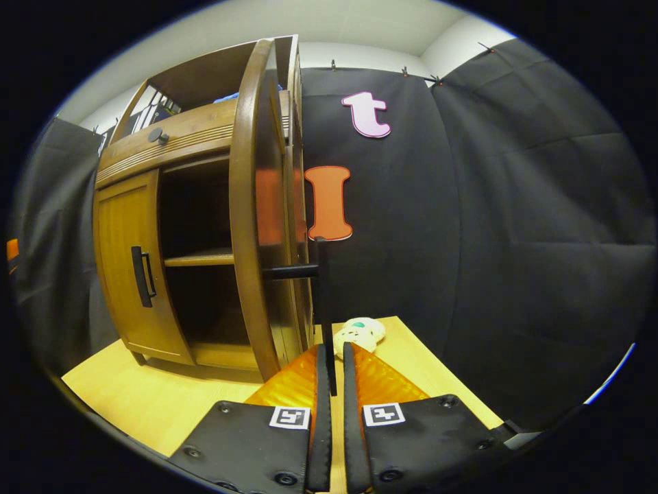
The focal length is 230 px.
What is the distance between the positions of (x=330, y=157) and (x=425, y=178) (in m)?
0.367

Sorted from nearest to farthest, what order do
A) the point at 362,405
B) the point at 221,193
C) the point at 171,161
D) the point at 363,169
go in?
1. the point at 362,405
2. the point at 171,161
3. the point at 221,193
4. the point at 363,169

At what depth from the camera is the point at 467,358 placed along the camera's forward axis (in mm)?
647

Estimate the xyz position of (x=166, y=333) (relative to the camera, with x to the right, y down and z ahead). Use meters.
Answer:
(-0.369, 0.217, 0.359)

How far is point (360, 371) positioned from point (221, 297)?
2.275 feet

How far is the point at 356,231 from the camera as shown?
0.752m

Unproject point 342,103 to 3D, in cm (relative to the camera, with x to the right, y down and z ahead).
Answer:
(5.4, -64.8, 69.8)

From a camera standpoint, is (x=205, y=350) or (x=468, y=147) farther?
(x=468, y=147)

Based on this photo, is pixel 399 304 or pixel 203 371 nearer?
pixel 203 371

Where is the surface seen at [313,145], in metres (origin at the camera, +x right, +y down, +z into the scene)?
(-0.054, -0.412, 0.707)

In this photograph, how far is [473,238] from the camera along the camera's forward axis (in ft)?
2.268

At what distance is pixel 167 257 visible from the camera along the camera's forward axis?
1.184ft

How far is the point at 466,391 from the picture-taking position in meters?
0.292

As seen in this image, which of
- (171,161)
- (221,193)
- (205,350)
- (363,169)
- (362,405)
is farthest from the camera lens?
(363,169)

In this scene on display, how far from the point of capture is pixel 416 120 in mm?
729

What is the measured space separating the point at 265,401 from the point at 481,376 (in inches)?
37.45

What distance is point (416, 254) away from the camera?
30.06 inches

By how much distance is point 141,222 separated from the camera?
1.065ft

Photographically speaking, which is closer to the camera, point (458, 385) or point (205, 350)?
point (458, 385)

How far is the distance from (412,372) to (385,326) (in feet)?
0.976

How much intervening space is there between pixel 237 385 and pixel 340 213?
67.5cm

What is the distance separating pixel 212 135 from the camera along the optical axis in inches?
12.58

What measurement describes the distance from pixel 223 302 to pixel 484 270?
0.925 meters
